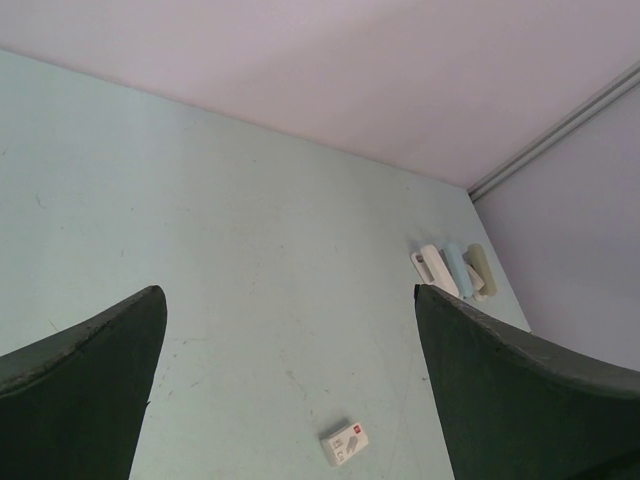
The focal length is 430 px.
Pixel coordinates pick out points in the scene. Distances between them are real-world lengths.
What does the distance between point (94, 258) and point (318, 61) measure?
0.44 meters

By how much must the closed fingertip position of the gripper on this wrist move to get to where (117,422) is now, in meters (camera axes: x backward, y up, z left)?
(0.045, -0.028, 0.040)

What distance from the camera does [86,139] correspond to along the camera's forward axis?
0.54 m

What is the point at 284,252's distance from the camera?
635 mm

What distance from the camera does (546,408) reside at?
0.07 meters

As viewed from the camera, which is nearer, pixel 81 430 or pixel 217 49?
pixel 81 430

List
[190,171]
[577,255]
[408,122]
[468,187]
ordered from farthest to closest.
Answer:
[468,187] → [577,255] → [408,122] → [190,171]

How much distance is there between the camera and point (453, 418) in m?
0.12

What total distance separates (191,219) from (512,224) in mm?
767

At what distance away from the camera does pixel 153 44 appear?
58.9 centimetres

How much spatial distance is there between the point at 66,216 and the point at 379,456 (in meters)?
0.48

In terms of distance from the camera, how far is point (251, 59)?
64.4cm

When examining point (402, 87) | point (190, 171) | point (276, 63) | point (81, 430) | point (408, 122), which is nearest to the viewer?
point (81, 430)

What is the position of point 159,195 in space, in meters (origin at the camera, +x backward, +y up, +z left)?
(-0.561, 0.059, 0.215)

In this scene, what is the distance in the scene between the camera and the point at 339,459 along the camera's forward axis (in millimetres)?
496

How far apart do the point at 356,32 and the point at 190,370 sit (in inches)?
20.76

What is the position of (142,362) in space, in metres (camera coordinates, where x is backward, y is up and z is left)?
(-0.122, -0.036, 0.052)

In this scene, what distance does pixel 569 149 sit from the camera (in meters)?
0.94

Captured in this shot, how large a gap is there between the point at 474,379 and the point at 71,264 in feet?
1.52

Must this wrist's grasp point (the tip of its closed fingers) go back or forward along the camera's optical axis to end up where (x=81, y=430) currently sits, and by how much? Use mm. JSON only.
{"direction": "back", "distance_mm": 62}

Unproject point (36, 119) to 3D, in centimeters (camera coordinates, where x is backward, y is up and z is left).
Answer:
(-51.5, 15.2, 35.6)

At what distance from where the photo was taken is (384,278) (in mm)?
732

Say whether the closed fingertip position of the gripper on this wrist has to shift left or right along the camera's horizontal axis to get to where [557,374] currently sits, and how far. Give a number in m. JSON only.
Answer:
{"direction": "right", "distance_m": 0.050}

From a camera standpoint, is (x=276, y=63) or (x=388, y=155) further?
(x=388, y=155)

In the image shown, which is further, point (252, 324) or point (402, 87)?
point (402, 87)

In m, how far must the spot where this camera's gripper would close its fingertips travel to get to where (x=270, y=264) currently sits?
0.46

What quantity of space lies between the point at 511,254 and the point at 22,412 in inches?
42.00
